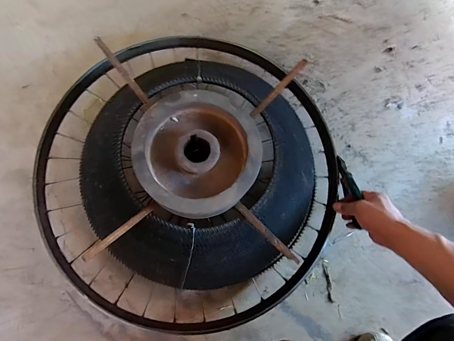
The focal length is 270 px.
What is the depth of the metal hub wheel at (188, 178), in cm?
42.4
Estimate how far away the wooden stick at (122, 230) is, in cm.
41.4
